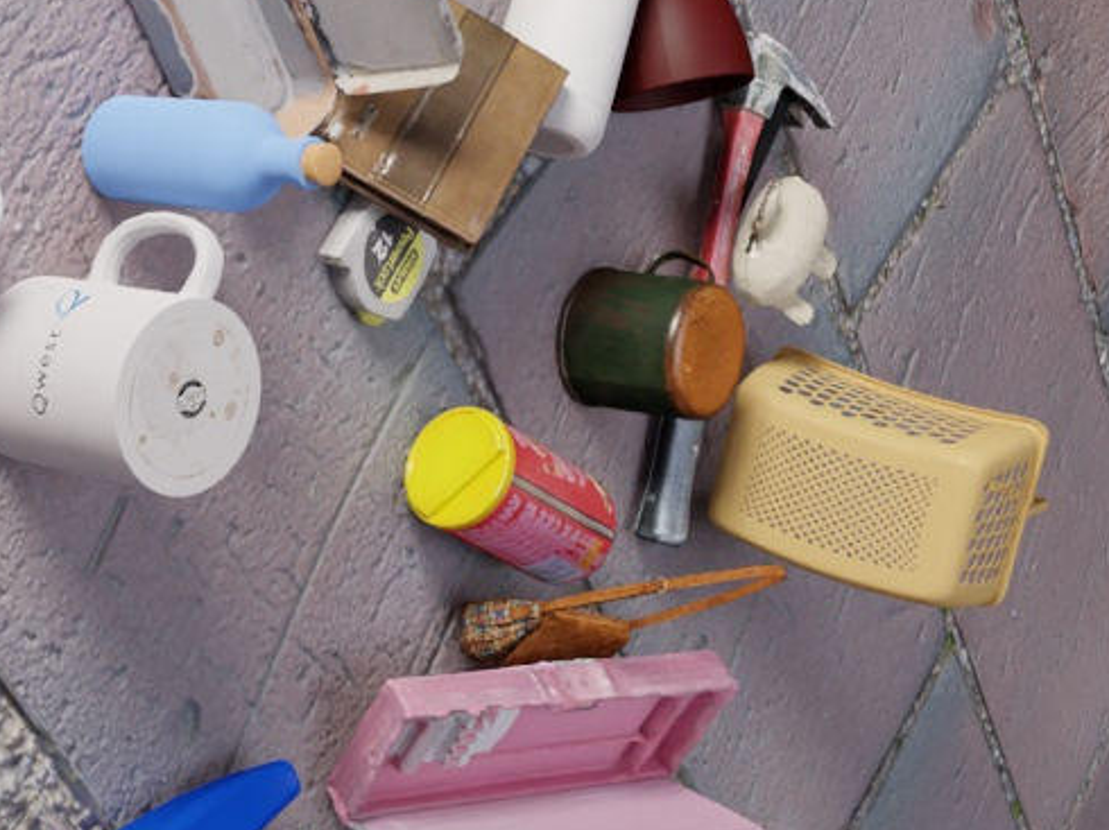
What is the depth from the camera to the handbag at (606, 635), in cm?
112.4
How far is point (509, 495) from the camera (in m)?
1.106
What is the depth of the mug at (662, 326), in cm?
122.4
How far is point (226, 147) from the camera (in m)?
0.877
